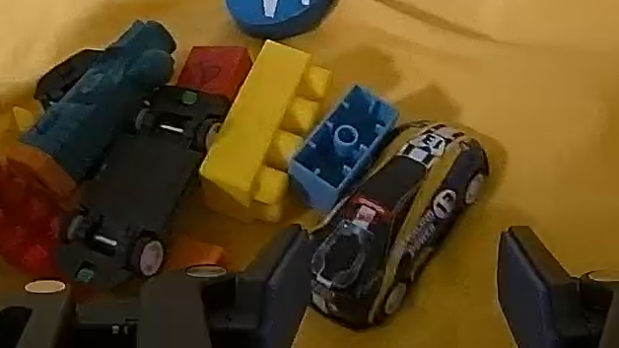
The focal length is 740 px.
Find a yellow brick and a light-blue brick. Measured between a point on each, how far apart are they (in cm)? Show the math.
Yellow brick: at (267, 133), depth ≈ 19.8 cm
Light-blue brick: at (343, 158), depth ≈ 19.8 cm
Gap in the image plane ≈ 2.2 cm
Depth gap = 19.8 - 19.8 = 0.0 cm
Straight-line distance = sqrt(gap in the image plane^2 + depth gap^2) = sqrt(2.2^2 + 0.0^2) = 2.2 cm
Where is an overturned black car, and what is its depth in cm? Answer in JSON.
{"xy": [139, 187], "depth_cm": 18.5}
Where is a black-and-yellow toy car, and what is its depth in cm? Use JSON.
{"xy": [400, 227], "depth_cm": 18.3}
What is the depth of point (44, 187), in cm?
18.8
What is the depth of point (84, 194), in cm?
18.7
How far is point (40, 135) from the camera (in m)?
0.188
